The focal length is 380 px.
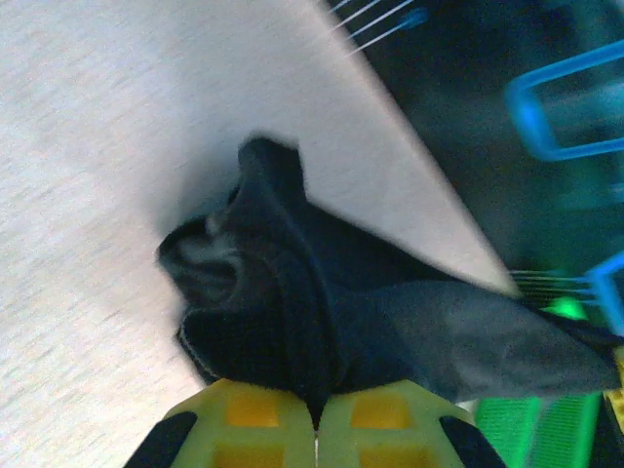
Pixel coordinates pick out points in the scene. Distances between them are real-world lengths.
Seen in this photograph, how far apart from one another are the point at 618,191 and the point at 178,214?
52.0 centimetres

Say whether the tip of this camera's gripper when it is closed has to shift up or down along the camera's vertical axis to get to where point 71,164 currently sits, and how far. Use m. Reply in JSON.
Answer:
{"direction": "up", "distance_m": 0.086}

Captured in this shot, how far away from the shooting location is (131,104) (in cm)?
30.8

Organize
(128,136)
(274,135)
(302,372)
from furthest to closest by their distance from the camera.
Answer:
(274,135), (128,136), (302,372)

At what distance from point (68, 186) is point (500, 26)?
1.388 feet

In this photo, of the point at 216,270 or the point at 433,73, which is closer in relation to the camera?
the point at 216,270

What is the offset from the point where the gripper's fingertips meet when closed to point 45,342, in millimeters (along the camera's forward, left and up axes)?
(175, 192, -44)

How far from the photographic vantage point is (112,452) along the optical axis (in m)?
0.29

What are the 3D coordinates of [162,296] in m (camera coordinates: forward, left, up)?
(0.320, 0.127, -0.054)

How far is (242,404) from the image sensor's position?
0.228 feet

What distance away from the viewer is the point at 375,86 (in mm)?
500

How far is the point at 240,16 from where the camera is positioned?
0.37 m

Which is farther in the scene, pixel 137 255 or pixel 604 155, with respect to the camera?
pixel 604 155

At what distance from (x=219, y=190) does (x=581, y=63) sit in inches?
14.88

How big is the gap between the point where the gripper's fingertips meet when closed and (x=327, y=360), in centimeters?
1.3

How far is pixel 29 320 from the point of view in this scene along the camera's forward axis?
26.3cm

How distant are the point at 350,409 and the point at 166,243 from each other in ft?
0.90

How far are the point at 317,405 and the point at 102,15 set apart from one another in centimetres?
34.9

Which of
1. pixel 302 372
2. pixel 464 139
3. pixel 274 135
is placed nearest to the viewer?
pixel 302 372

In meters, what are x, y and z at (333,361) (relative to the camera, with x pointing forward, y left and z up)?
(0.082, -0.005, -0.028)

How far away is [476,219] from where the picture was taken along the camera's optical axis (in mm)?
633

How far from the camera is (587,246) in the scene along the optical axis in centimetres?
56.7

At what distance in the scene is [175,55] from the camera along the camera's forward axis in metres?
0.33

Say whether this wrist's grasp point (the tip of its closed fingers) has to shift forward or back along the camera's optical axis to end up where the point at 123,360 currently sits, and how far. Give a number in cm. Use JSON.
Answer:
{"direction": "forward", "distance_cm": 20.6}

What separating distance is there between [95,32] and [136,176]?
115 mm

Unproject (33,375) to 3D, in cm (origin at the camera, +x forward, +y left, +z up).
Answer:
(26.3, 19.5, -10.0)
